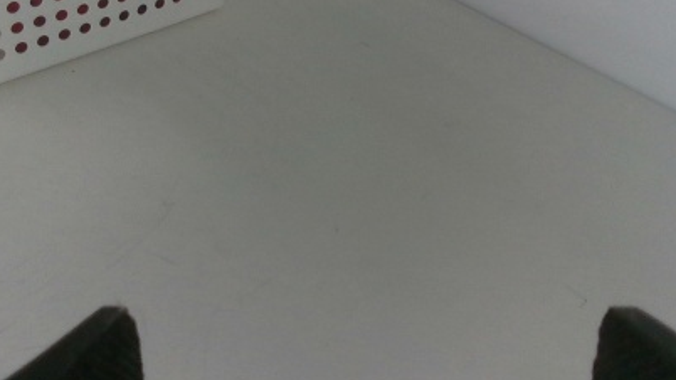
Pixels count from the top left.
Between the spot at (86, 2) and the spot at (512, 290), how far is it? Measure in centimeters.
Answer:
35.0 cm
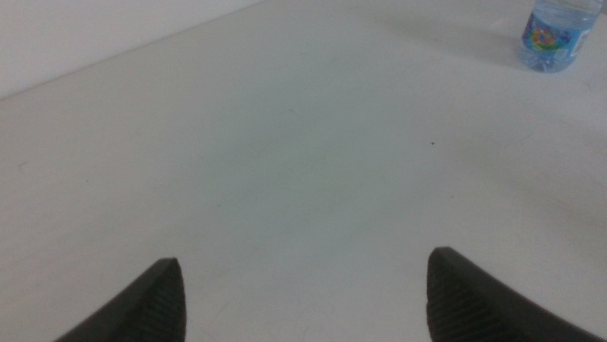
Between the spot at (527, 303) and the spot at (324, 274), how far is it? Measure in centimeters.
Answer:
29.2 cm
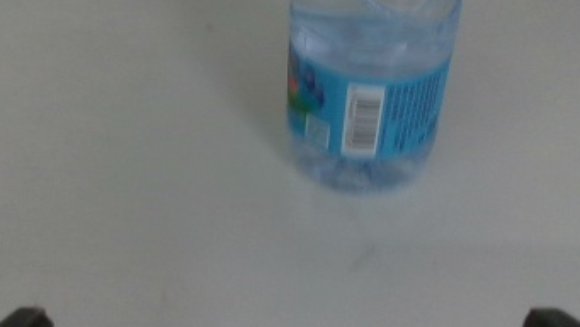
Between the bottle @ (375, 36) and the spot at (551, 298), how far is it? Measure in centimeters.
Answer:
11.5 cm
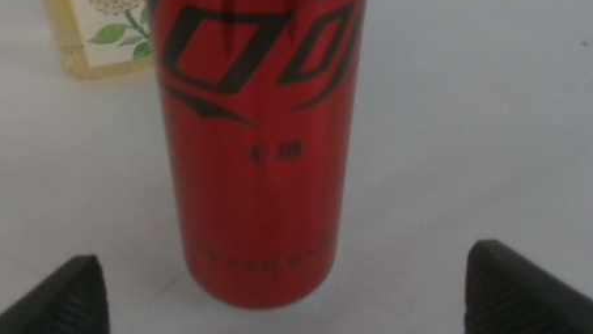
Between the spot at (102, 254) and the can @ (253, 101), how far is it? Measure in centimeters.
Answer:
10.6 cm
